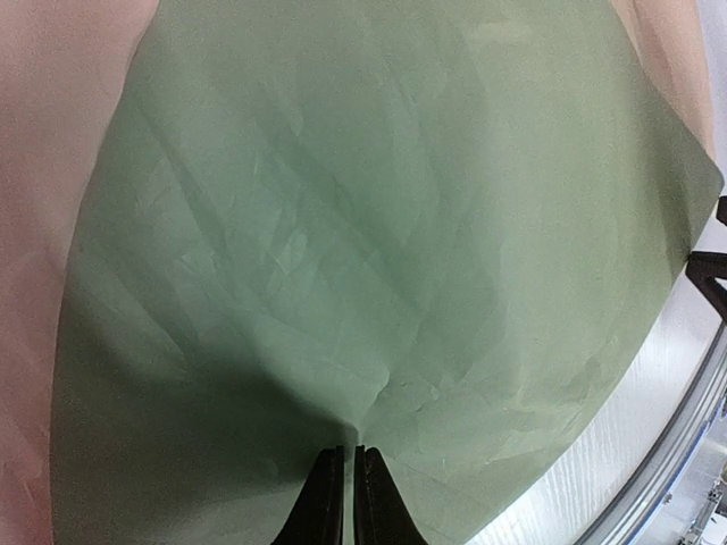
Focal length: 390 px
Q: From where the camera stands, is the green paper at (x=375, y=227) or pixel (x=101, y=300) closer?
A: Pixel (x=101, y=300) is nearer.
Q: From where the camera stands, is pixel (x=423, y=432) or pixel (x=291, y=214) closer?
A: Pixel (x=291, y=214) is nearer.
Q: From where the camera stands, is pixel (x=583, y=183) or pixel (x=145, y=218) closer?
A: Pixel (x=145, y=218) is nearer.
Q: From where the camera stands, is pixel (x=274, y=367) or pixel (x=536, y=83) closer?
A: Pixel (x=274, y=367) is nearer.
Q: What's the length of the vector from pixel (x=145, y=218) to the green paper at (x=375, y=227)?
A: Somewhere around 5.2cm.
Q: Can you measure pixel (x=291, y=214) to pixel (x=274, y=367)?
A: It comes to 3.5cm.
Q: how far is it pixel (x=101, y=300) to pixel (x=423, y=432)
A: Roughly 9.3cm.
